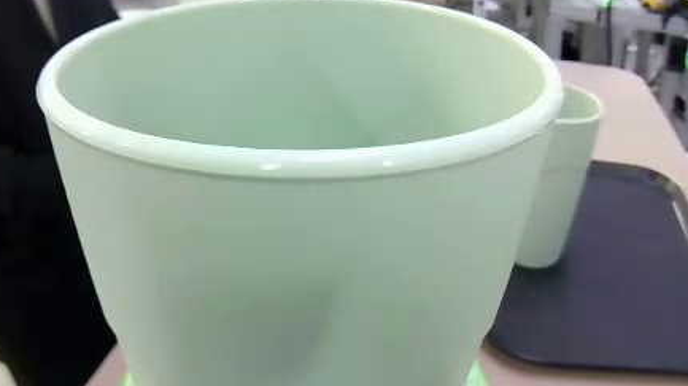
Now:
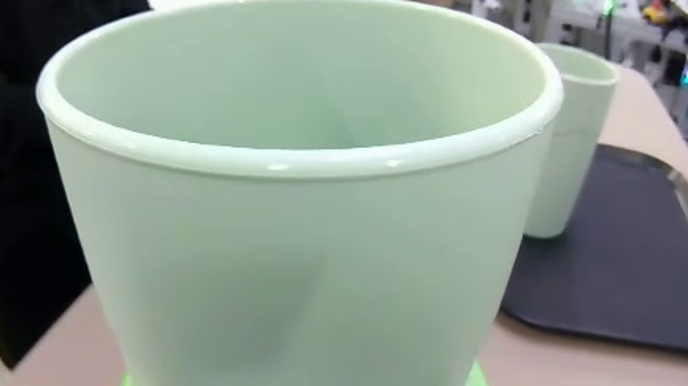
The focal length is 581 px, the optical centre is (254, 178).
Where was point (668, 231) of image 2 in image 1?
[664, 247]
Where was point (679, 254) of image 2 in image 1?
[674, 271]
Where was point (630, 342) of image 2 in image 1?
[622, 367]
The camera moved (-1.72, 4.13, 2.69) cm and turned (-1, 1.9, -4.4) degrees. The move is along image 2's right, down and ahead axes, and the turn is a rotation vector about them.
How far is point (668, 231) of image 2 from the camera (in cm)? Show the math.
Match in image 1: (664, 247)
Lens distortion: too large to triangulate
Depth ≈ 48.4 cm
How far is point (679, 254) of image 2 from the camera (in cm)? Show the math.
Match in image 1: (674, 271)
Lens distortion: too large to triangulate
Depth ≈ 45.0 cm
